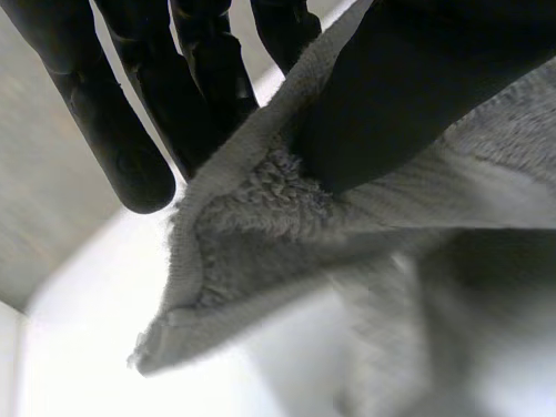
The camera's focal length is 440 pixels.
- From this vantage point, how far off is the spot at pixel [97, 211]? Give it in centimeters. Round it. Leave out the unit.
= 66
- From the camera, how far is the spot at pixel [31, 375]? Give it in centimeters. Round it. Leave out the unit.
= 51
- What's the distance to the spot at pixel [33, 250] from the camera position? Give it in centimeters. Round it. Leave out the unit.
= 64
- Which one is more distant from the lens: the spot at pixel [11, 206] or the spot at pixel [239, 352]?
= spot at pixel [11, 206]
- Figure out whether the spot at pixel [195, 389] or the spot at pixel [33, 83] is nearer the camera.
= spot at pixel [195, 389]
